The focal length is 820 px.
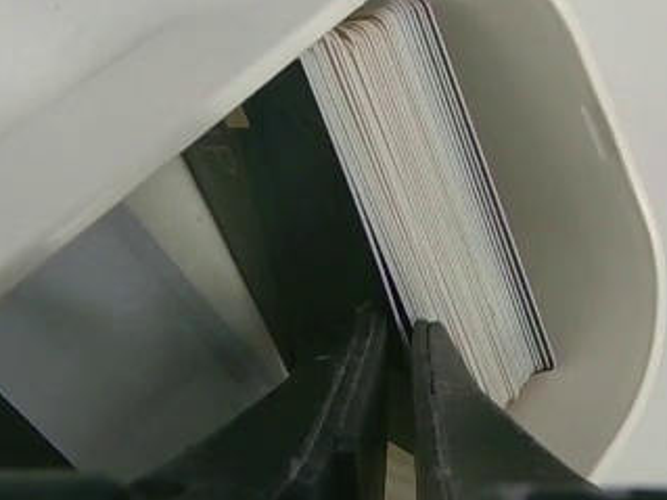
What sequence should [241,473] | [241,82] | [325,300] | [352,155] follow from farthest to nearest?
[325,300], [352,155], [241,82], [241,473]

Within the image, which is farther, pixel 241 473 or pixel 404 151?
pixel 404 151

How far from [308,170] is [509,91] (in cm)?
4.4

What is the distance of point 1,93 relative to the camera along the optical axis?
0.529 ft

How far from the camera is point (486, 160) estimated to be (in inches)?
6.18

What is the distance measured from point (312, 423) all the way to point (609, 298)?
9.5 centimetres

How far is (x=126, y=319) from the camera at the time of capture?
176 millimetres

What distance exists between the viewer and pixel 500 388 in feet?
0.540

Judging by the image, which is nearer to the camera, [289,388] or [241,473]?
[241,473]

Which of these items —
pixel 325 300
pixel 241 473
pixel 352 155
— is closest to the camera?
pixel 241 473

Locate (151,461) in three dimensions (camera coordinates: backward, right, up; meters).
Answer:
(-0.180, -0.038, -0.045)

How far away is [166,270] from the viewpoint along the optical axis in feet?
0.592

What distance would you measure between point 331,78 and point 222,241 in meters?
0.065

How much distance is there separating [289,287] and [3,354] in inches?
2.22

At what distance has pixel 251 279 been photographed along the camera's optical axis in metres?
0.188

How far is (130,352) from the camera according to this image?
0.177m

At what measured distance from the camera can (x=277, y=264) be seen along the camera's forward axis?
17.5 cm

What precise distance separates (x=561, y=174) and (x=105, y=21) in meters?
0.098

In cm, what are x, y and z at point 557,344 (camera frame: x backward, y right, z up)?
(-17.5, 4.9, -2.1)

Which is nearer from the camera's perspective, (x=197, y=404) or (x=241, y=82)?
(x=241, y=82)

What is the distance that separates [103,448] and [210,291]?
3.9cm

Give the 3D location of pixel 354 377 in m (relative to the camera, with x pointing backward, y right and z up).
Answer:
(-0.111, 0.003, -0.017)

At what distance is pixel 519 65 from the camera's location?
154 mm
